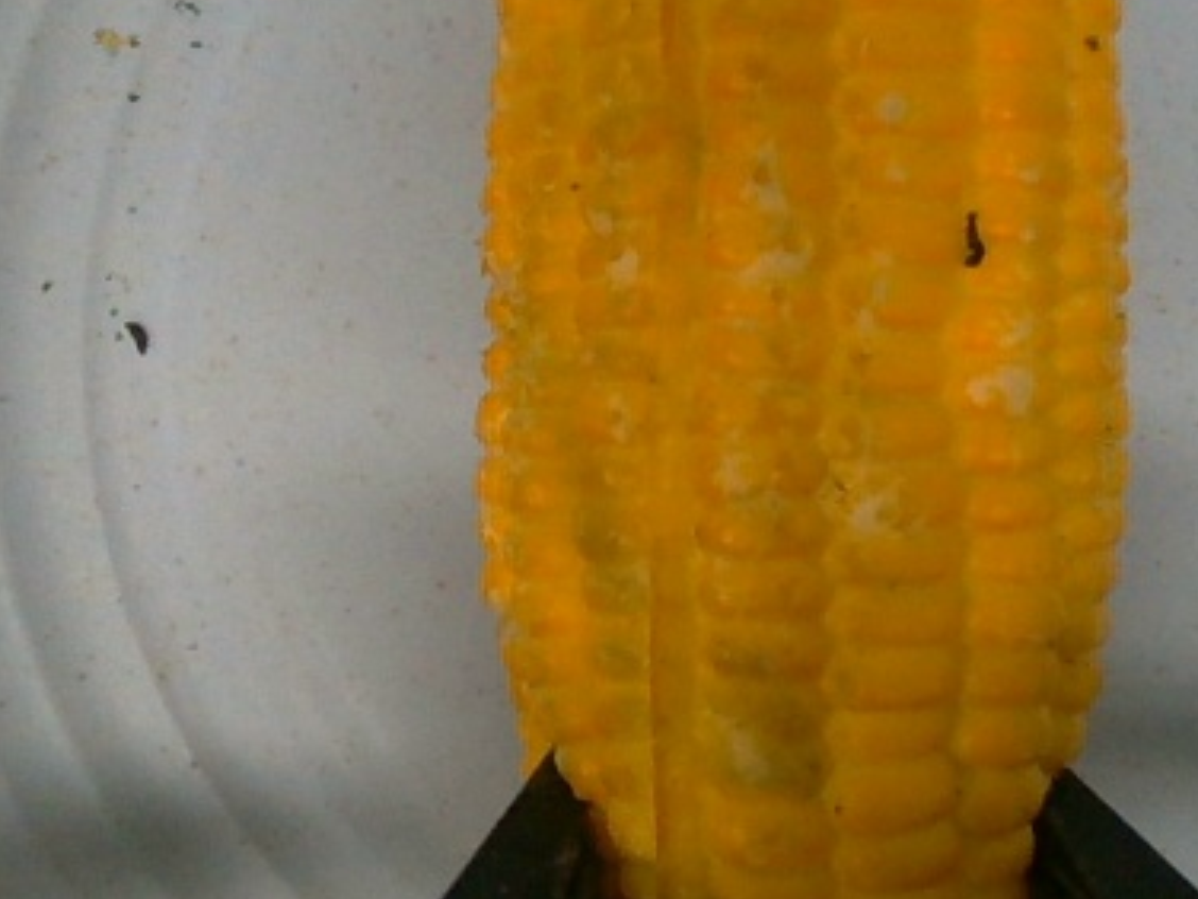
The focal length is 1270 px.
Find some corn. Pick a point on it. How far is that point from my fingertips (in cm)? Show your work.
Where the fingertips would meet: at (757, 760), depth ≈ 10.0 cm
Corn: at (801, 419), depth ≈ 7.7 cm
Ahead = object depth − fingertip depth = 7.7 − 10.0 = -2.3 cm
Right of the fingertips ≈ 0.1 cm
Down from the fingertips ≈ -2.6 cm
Straight-line distance = √(ahead² + right² + down²) = √((-2.3)² + 0.1² + (-2.6)²) = 3.5 cm
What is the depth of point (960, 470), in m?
0.079
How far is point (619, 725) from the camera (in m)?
0.083
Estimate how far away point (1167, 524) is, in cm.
12.8
